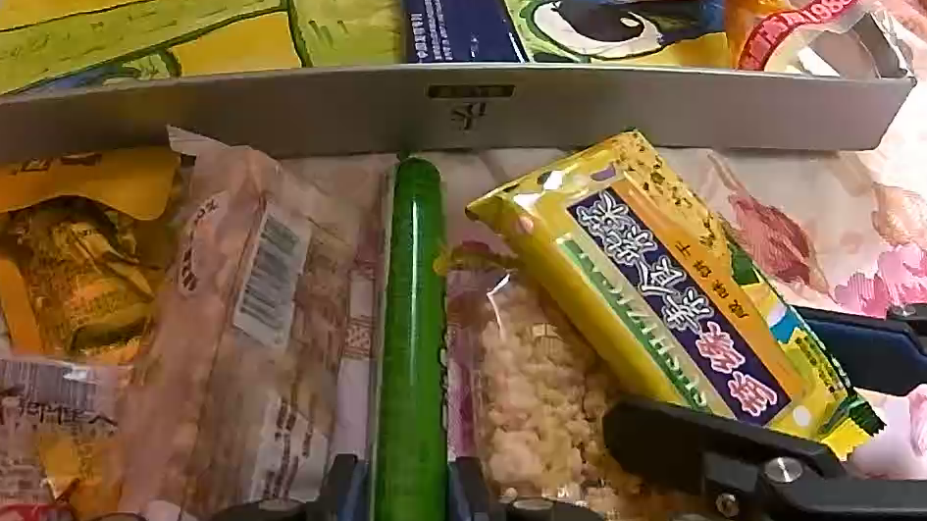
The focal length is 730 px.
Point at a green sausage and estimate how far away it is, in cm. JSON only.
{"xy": [408, 363], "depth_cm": 16.6}
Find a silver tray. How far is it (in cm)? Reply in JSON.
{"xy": [156, 123], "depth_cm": 19.0}
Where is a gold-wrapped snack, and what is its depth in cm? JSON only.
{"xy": [77, 265], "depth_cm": 17.1}
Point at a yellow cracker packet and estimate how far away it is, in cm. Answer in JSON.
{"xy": [675, 284], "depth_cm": 16.5}
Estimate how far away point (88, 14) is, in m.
0.255
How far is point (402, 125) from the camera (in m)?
0.204
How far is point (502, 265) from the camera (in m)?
0.182
